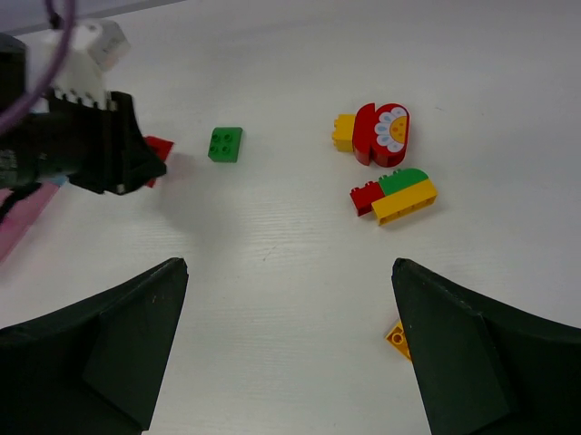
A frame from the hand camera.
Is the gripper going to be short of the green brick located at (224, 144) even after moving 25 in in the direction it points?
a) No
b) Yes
a)
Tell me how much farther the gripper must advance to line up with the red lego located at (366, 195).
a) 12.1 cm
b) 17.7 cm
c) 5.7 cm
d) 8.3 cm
b)
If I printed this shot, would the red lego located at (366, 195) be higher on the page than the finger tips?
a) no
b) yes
b)
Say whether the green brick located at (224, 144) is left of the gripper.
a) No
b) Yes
b)
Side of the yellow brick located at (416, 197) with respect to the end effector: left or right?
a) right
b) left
a)
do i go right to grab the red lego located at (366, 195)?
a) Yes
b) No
a)
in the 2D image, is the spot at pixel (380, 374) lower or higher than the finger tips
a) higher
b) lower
b)
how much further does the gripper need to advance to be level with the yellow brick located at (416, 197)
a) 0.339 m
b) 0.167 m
b)
